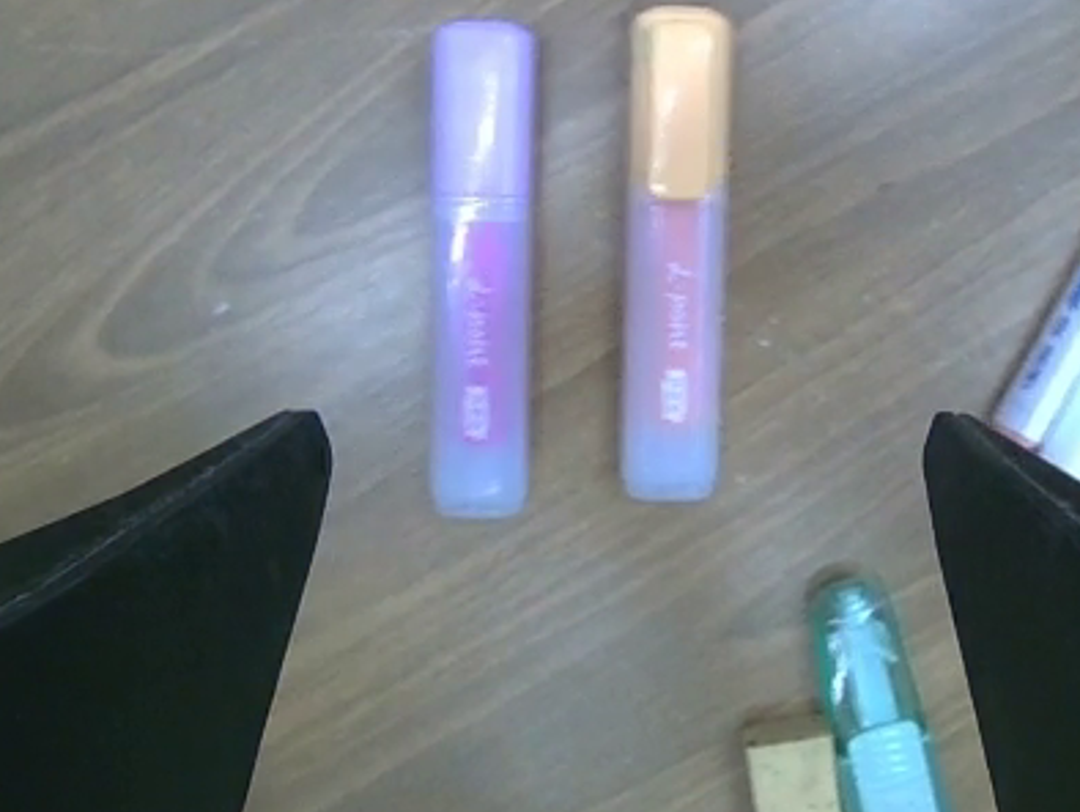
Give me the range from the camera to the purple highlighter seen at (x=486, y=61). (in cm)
24.5 cm
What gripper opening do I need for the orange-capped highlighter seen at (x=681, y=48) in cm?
2.3 cm
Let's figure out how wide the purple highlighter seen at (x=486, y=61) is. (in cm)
2.2 cm
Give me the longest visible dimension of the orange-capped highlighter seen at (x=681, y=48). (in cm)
11.7 cm
